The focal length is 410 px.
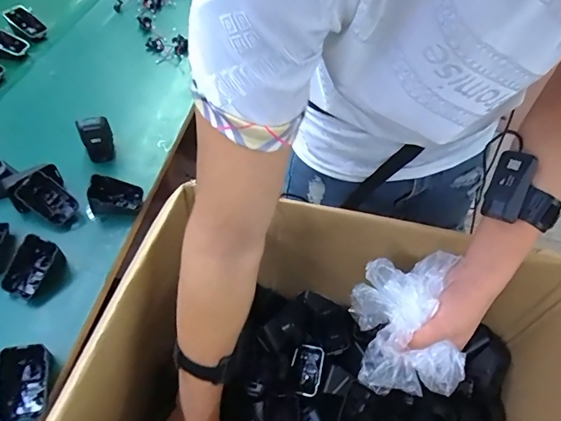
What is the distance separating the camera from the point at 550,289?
1.697ft

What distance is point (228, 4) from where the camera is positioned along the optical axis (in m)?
0.226

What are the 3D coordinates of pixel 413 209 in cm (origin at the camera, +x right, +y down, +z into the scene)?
(21.5, -0.1, 65.5)

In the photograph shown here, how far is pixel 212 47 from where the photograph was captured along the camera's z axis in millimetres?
254

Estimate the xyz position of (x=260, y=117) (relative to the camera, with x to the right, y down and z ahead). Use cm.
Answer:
(-1.4, -6.4, 28.1)

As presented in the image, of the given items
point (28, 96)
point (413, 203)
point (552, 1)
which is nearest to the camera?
point (552, 1)

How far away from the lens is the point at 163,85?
0.754 m

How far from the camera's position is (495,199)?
0.400 m

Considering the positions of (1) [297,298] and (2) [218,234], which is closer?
(2) [218,234]

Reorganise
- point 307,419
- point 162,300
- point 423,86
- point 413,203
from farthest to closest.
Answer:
point 413,203 > point 307,419 > point 162,300 > point 423,86

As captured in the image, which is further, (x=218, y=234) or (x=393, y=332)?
(x=393, y=332)

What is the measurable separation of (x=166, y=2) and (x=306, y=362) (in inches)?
31.70

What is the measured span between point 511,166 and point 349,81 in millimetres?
196

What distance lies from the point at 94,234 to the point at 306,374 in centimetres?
36.5

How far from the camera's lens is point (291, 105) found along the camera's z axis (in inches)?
11.26

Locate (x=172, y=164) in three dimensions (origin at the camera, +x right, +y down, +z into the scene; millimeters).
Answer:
(-170, -72, 639)

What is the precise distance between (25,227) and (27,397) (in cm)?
21.2

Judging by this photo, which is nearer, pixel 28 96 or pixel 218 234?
pixel 218 234

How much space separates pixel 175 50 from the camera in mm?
793

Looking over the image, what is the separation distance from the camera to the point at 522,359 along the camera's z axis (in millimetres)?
575

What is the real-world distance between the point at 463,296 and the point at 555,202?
13.5 cm

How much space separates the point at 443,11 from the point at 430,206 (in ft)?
1.440

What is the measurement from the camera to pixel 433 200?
0.647 meters
